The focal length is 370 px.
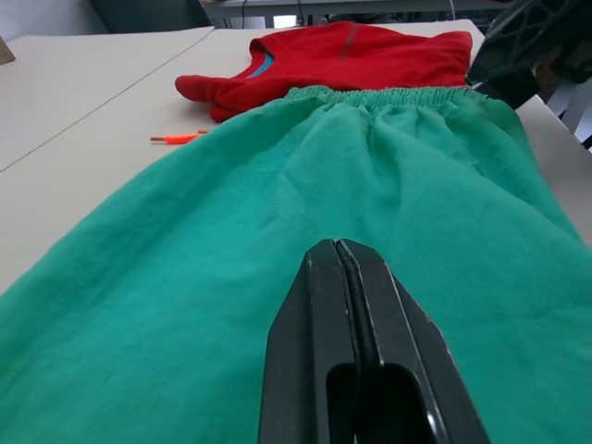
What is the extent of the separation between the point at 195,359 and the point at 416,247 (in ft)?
0.234

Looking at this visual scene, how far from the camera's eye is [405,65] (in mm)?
310

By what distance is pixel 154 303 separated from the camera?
0.367 ft

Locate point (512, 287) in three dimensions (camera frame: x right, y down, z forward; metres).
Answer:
(0.060, 0.018, 0.099)

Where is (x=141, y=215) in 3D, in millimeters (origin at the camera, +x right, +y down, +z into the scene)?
(-57, -2, 136)

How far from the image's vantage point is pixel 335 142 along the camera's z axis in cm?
16.2

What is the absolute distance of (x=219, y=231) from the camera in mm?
138

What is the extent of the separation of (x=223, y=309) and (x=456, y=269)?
6.8 cm

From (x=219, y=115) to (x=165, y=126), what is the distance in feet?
0.191

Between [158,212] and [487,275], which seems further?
[158,212]

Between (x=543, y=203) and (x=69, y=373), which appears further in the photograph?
(x=543, y=203)

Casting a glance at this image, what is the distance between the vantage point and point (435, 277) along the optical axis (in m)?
0.104

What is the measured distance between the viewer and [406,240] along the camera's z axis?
11.5cm

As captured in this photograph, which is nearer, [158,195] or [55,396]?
[55,396]

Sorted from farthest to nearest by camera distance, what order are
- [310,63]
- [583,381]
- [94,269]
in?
[310,63], [94,269], [583,381]

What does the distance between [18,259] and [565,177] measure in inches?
12.05

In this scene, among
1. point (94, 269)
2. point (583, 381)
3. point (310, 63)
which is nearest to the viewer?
point (583, 381)

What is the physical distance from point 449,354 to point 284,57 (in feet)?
1.282

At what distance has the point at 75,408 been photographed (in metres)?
0.090

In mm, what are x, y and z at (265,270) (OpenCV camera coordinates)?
(-9, 15, 113)

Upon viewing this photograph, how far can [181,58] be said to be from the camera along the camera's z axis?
0.501m

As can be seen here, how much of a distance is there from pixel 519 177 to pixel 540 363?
0.093 m

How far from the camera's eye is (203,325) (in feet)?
0.332
